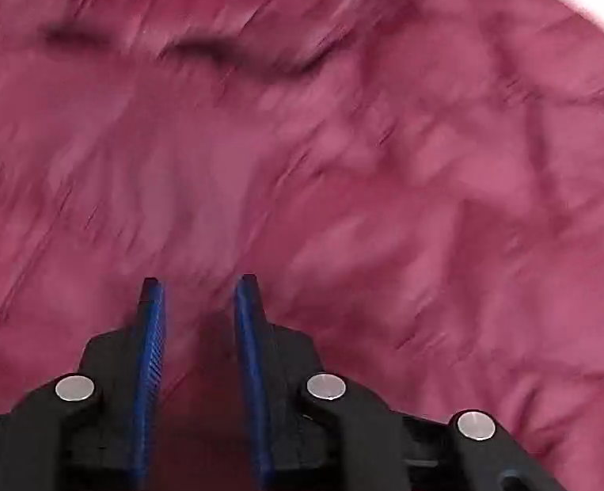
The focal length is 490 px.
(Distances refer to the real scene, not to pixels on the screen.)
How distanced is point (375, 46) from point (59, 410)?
7.90 inches

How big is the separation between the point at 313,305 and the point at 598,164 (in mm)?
125

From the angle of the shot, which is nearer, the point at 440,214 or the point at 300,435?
the point at 300,435

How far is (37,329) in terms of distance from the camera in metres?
0.145

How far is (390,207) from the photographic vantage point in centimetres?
17.2

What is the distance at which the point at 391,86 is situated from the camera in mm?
201

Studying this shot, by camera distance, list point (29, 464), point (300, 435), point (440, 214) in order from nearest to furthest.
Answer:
point (29, 464) < point (300, 435) < point (440, 214)

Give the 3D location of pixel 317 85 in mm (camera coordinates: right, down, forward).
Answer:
(8, -66, 196)

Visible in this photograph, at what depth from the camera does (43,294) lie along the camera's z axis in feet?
0.499

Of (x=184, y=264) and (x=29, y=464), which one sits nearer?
(x=29, y=464)

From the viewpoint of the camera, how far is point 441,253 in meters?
0.163

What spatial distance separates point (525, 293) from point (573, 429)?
5.0 cm

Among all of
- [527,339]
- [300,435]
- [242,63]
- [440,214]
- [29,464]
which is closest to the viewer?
[29,464]

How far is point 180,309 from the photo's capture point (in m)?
0.151

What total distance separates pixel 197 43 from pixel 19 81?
0.093 m

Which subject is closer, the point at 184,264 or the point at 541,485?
the point at 541,485

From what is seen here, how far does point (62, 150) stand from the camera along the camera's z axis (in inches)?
7.28

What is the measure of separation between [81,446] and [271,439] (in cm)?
2.9

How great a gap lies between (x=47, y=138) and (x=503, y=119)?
196mm

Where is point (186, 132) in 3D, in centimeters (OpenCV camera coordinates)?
(-4.6, -4.5, 18.9)

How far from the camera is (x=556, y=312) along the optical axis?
0.506 ft

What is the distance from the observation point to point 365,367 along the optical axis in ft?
0.465

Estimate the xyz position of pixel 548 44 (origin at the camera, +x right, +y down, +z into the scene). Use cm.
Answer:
(12.5, -9.0, 20.4)
